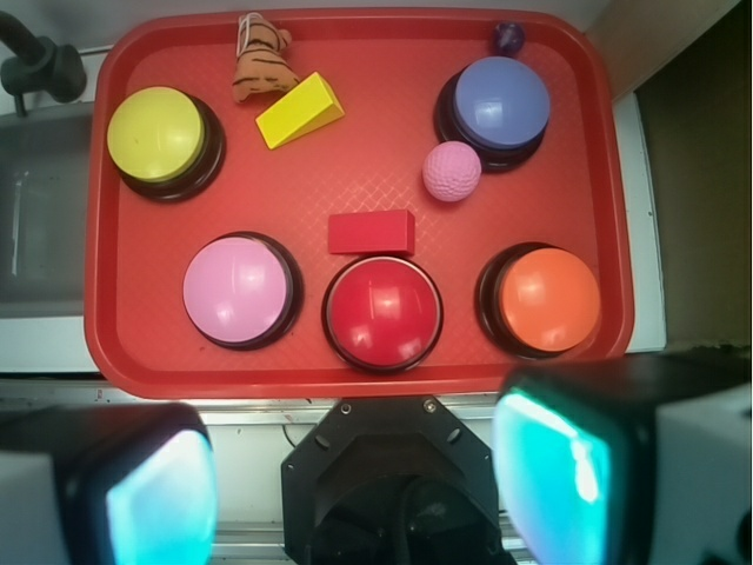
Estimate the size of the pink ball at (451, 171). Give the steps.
Actual size ≈ 4.2 cm
Edges: (451, 141), (451, 201)
Apparent size = 201 - 141 = 60 px
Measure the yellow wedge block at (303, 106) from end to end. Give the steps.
Actual size ≈ 6.3 cm
Edges: (260, 129), (332, 92)
Apparent size = √((332 - 260)² + (129 - 92)²) = 81 px
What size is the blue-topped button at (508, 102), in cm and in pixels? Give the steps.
Actual size ≈ 7.0 cm
Edges: (455, 102), (550, 102)
Apparent size = 550 - 455 = 95 px
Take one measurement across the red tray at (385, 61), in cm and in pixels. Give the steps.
Actual size ≈ 40.9 cm
Edges: (90, 203), (622, 203)
Apparent size = 622 - 90 = 532 px
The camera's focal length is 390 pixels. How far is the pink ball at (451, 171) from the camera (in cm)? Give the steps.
Distance = focal length × actual size / apparent size = 390 × 4.2 / 60 = 27.3 cm
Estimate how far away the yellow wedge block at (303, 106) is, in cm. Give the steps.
Distance = focal length × actual size / apparent size = 390 × 6.3 / 81 = 30.3 cm
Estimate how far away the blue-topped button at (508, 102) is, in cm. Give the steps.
Distance = focal length × actual size / apparent size = 390 × 7.0 / 95 = 28.7 cm
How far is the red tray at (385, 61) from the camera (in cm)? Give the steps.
Distance = focal length × actual size / apparent size = 390 × 40.9 / 532 = 30.0 cm
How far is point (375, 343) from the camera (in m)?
0.260
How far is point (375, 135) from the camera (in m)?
0.304
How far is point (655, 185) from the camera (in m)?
0.309
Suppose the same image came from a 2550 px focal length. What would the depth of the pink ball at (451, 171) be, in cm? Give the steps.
Distance = focal length × actual size / apparent size = 2550 × 4.2 / 60 = 178.5 cm
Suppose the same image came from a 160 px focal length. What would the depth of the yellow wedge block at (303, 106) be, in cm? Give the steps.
Distance = focal length × actual size / apparent size = 160 × 6.3 / 81 = 12.4 cm
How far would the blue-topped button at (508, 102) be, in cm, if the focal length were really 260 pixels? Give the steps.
Distance = focal length × actual size / apparent size = 260 × 7.0 / 95 = 19.2 cm
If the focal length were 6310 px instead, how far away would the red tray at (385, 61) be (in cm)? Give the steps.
Distance = focal length × actual size / apparent size = 6310 × 40.9 / 532 = 485.1 cm
